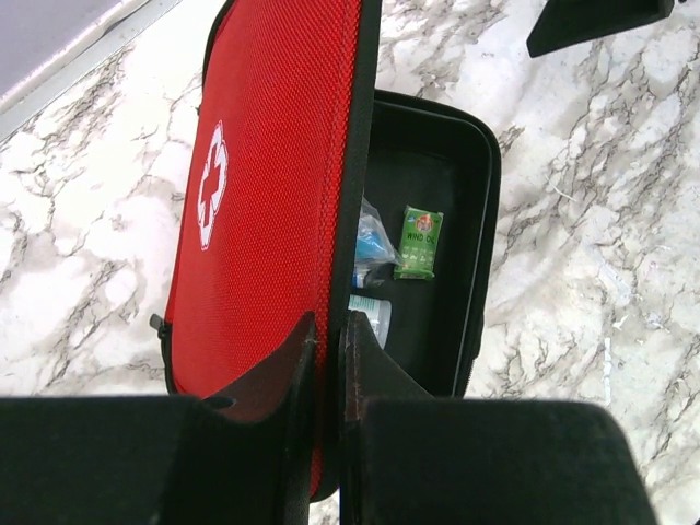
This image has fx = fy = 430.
In this picture, how far from the camera is the spot at [78, 176]?
1: 0.066 m 2: 0.223 m 3: 0.408 m 4: 0.122 m
Answer: 3: 0.408 m
What's the depth of the spot at [142, 119] in this frame?
1: 0.415 m 2: 0.803 m 3: 1.554 m
Answer: 1: 0.415 m
Can you tell me whether the spot at [300, 170] or the spot at [512, 235] is closer to the camera?
1: the spot at [512, 235] 2: the spot at [300, 170]
Answer: 2: the spot at [300, 170]
Find the depth of the spot at [199, 91].
1: 0.249 m 2: 0.419 m 3: 0.707 m 4: 1.191 m
Answer: 2: 0.419 m
How far is the spot at [632, 326] from where the picture was taken?
1: 0.649 m 2: 0.253 m 3: 0.405 m
Answer: 3: 0.405 m
